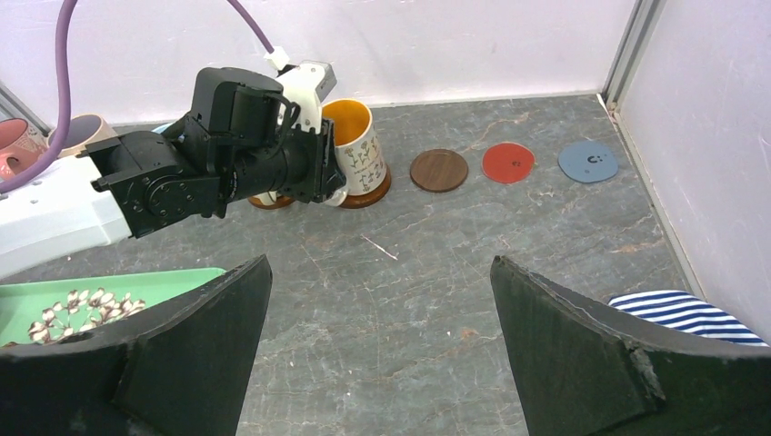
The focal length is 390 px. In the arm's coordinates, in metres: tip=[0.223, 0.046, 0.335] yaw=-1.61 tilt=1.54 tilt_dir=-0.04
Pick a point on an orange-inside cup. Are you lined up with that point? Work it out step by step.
Orange-inside cup: pixel (359, 145)
Going straight down, the gripper lands at: (425, 425)
Error right in the picture ≈ -0.059 m
Error up in the picture ≈ 0.307 m
Picture right, in the arm's axes = (cos(yaw), sin(yaw)) = (cos(-1.61), sin(-1.61)) = (-0.039, -0.999)
Picture up, in the arm's axes = (-sin(yaw), cos(yaw)) = (0.999, -0.039)
Move = error right × picture right + error up × picture up = -0.059 × (-0.039, -0.999) + 0.307 × (0.999, -0.039) = (0.309, 0.047) m
Goal = tip + move = (0.223, 0.046) + (0.309, 0.047) = (0.532, 0.093) m
Length of the move = √(0.309² + 0.047²) = 0.313 m
Lined up (within 0.02 m)? 0.313 ≥ 0.02, so no
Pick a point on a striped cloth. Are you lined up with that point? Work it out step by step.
Striped cloth: pixel (682, 313)
Going straight down, the gripper lands at: (425, 425)
Error right in the picture ≈ 0.290 m
Error up in the picture ≈ 0.100 m
Picture right, in the arm's axes = (cos(yaw), sin(yaw)) = (cos(-1.61), sin(-1.61)) = (-0.039, -0.999)
Picture up, in the arm's axes = (-sin(yaw), cos(yaw)) = (0.999, -0.039)
Move = error right × picture right + error up × picture up = 0.290 × (-0.039, -0.999) + 0.100 × (0.999, -0.039) = (0.089, -0.294) m
Goal = tip + move = (0.223, 0.046) + (0.089, -0.294) = (0.312, -0.248) m
Length of the move = √(0.089² + (-0.294)²) = 0.307 m
Lined up (within 0.02 m)? 0.307 ≥ 0.02, so no
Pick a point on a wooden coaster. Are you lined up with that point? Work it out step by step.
Wooden coaster: pixel (368, 195)
Going straight down, the gripper lands at: (425, 425)
Error right in the picture ≈ -0.064 m
Error up in the picture ≈ 0.311 m
Picture right, in the arm's axes = (cos(yaw), sin(yaw)) = (cos(-1.61), sin(-1.61)) = (-0.039, -0.999)
Picture up, in the arm's axes = (-sin(yaw), cos(yaw)) = (0.999, -0.039)
Move = error right × picture right + error up × picture up = -0.064 × (-0.039, -0.999) + 0.311 × (0.999, -0.039) = (0.313, 0.052) m
Goal = tip + move = (0.223, 0.046) + (0.313, 0.052) = (0.536, 0.098) m
Length of the move = √(0.313² + 0.052²) = 0.317 m
Lined up (within 0.02 m)? 0.317 ≥ 0.02, so no
